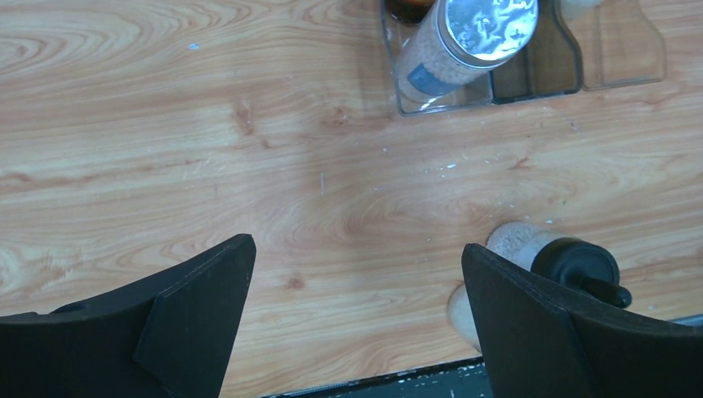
Query: How far does the spot at [545, 22] lie from the point of view of this shot?
Result: Approx. 13.4 inches.
Query: I need to know which is nearer the camera, the spot at [18, 120] or the spot at [670, 143].
Result: The spot at [18, 120].
Query: Where along the depth axis is the spot at [689, 107], counting from the camera?
Result: Approx. 15.1 inches.
